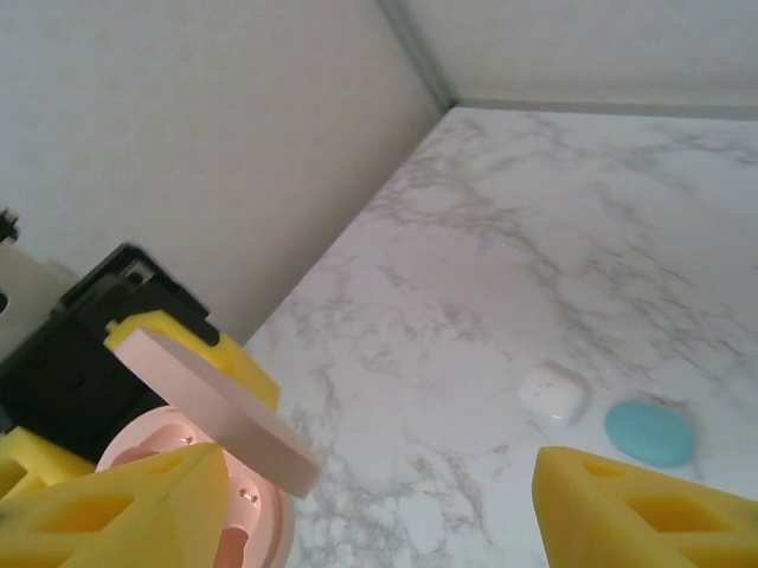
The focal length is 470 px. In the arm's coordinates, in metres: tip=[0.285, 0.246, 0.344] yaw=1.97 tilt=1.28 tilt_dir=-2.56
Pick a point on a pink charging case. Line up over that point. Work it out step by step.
Pink charging case: at (269, 464)
Going straight down, the gripper lands: below the image
Offset right in the image ≈ -0.024 m
Offset up in the image ≈ 0.004 m
Image right, in the arm's axes = (cos(yaw), sin(yaw)) = (cos(1.97), sin(1.97)) = (-0.389, 0.921)
Image up, in the arm's axes = (-sin(yaw), cos(yaw)) = (-0.921, -0.389)
Move = offset right * image right + offset up * image up = -0.024 * (-0.389, 0.921) + 0.004 * (-0.921, -0.389) = (0.006, -0.024) m
Goal = tip + move = (0.285, 0.246) + (0.006, -0.024) = (0.291, 0.222) m
Length of the move = sqrt(0.006^2 + (-0.024)^2) = 0.025 m
Already lined up (within 0.02 m)? 0.025 >= 0.02, so no
